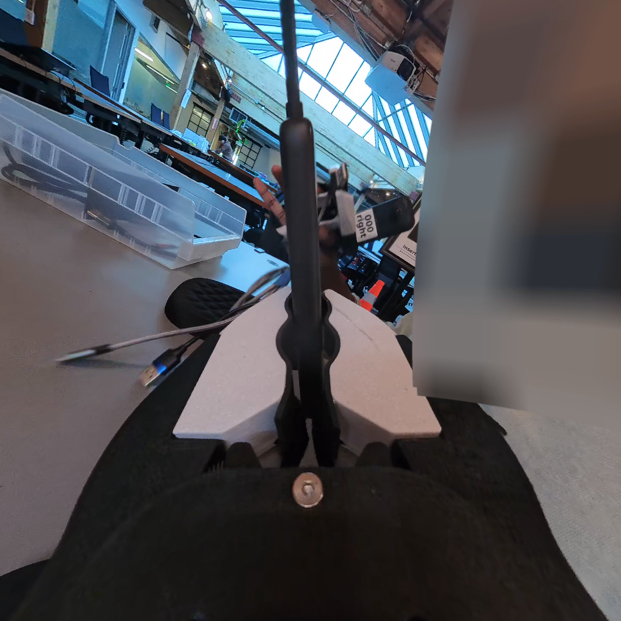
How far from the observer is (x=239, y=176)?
2.664m

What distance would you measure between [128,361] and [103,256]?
18.3cm

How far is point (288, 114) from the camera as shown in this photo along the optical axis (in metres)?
0.077

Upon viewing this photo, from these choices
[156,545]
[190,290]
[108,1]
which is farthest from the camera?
[108,1]

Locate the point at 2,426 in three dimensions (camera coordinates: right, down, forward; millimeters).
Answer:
(-154, 58, 130)

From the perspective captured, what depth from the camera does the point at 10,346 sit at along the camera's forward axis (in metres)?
0.165

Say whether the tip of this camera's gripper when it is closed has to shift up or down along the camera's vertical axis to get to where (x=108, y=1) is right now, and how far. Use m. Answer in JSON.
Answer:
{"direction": "up", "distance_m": 5.909}

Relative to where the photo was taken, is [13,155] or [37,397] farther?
[13,155]

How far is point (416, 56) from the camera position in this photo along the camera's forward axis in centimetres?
344.2

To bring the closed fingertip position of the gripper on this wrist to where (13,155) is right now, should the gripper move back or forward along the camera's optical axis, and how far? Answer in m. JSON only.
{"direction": "forward", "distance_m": 0.184}

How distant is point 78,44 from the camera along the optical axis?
4816 millimetres

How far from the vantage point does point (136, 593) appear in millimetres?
38

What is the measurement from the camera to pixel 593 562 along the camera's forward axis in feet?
0.420

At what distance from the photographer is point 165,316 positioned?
0.888 ft

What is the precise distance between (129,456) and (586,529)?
21.3 centimetres

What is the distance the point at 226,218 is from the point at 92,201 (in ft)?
0.724

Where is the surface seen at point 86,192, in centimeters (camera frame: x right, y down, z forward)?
(-28.8, -15.2, 33.6)

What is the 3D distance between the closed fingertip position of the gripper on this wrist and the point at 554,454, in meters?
0.177

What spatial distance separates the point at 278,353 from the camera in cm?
8.7

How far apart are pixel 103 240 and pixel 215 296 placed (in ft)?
0.565

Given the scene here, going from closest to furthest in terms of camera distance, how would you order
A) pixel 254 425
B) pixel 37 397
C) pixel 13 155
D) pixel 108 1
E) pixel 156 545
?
pixel 156 545 < pixel 254 425 < pixel 37 397 < pixel 13 155 < pixel 108 1

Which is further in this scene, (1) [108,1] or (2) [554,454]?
(1) [108,1]

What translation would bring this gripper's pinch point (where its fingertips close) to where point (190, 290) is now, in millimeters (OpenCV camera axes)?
(-139, -13, 160)

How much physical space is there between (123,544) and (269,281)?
1.675ft

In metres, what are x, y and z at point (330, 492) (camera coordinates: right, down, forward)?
(0.004, 0.034, 0.049)

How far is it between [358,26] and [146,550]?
189.75 inches

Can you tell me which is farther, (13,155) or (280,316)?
(13,155)
